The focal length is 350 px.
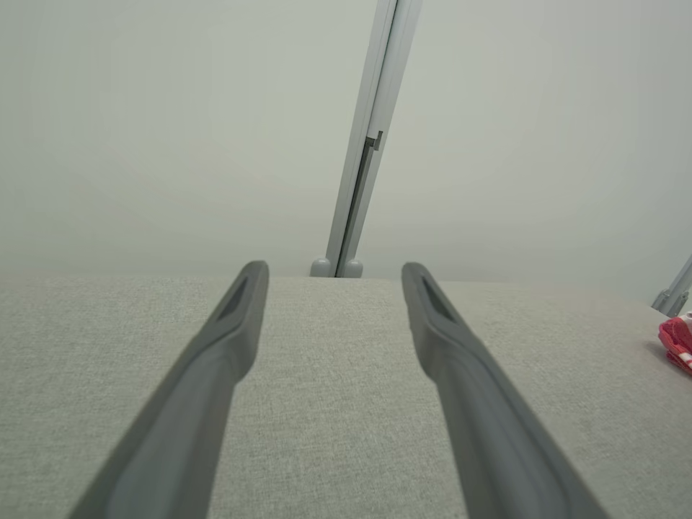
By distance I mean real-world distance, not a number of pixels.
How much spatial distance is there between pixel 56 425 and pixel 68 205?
0.48 meters

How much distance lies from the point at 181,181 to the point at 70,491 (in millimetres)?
487

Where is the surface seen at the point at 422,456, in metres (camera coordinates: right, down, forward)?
(0.047, 0.122, 0.220)

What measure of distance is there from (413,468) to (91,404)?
0.644ft

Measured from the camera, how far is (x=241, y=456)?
197 mm

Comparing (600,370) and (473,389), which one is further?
(600,370)

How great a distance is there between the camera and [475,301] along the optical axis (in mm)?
424

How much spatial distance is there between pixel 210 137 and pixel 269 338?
1.284ft

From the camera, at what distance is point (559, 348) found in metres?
0.36

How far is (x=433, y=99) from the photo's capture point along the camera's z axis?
0.60 meters

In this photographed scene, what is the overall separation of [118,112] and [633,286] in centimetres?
130.0

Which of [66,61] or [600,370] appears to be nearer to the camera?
[600,370]

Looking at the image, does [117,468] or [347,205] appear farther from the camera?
[347,205]

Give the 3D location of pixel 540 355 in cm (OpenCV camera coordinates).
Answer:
(18.8, 9.3, 33.9)

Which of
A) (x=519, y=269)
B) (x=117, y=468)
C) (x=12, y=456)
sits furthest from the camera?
(x=519, y=269)

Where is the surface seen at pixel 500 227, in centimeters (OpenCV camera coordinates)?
(34.4, -7.2, 78.0)

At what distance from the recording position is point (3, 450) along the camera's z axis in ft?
0.57

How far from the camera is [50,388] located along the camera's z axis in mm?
213

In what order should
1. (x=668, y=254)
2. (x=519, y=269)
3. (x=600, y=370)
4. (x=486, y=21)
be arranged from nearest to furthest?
(x=600, y=370) → (x=486, y=21) → (x=519, y=269) → (x=668, y=254)

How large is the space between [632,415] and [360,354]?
0.23 meters

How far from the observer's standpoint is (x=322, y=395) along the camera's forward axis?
0.807 feet

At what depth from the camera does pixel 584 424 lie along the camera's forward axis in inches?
10.58

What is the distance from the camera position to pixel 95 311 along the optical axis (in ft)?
0.94
